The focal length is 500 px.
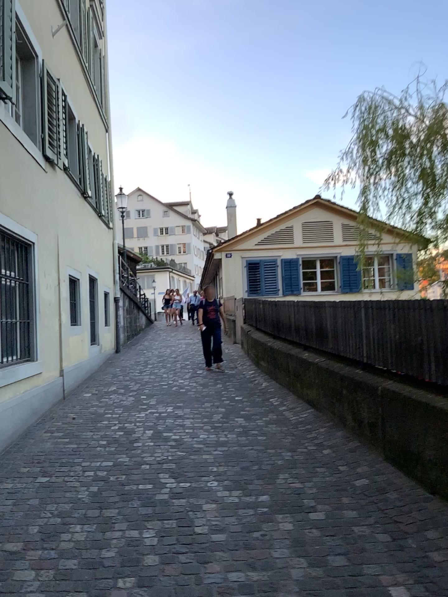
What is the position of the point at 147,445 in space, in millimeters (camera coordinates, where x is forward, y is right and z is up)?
(4559, -698, -1409)

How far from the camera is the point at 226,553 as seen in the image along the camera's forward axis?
8.88ft

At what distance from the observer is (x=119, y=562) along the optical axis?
2629mm

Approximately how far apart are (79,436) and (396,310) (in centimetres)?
315

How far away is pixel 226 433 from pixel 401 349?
6.55 ft

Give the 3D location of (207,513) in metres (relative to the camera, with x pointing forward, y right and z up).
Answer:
(3.18, -0.10, -1.42)

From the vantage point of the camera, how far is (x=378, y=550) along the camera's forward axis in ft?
8.94

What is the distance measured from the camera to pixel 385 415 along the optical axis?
13.2ft

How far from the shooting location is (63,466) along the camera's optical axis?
399 cm

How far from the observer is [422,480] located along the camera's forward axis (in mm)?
3400

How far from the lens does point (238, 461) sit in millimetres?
4152

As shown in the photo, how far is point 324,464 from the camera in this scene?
160 inches

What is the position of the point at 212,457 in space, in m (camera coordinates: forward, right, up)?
(4.27, -0.09, -1.42)

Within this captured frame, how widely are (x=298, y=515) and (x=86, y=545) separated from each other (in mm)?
1298

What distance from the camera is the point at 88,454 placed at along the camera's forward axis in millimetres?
4270
